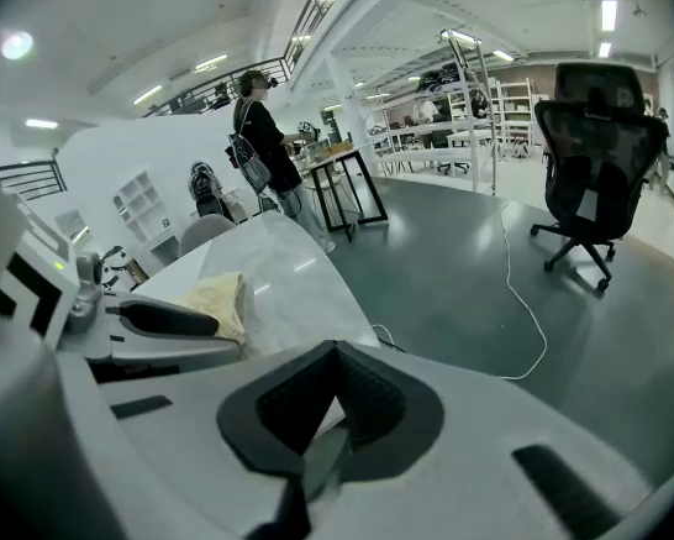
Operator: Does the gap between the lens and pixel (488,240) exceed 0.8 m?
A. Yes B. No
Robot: A.
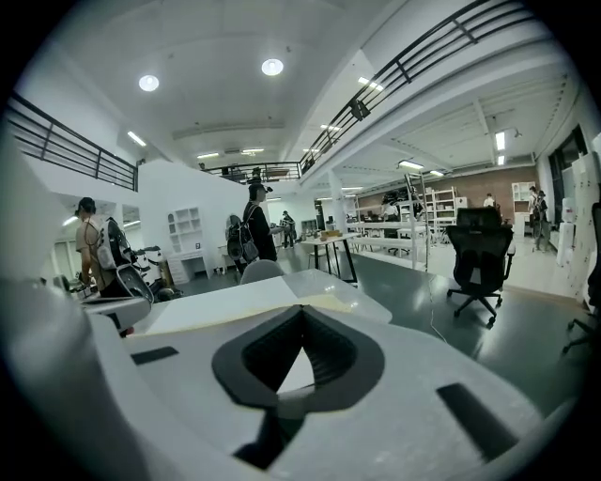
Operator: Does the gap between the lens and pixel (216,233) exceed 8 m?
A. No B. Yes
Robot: A.
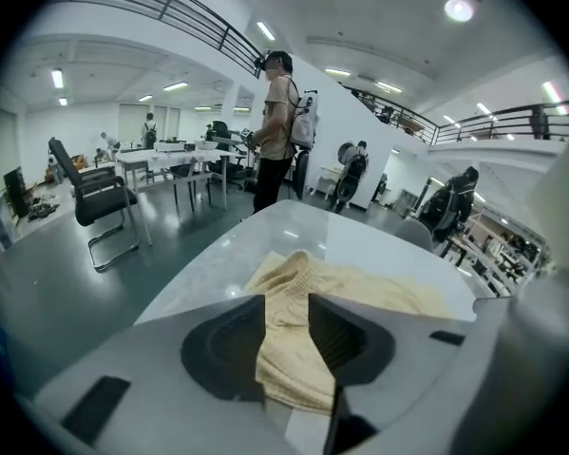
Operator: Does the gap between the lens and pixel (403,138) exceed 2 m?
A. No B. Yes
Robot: B.
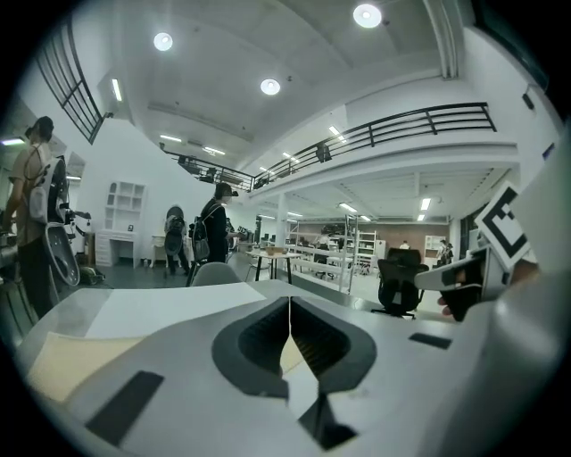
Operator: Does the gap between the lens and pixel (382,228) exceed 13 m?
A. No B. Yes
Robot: A.
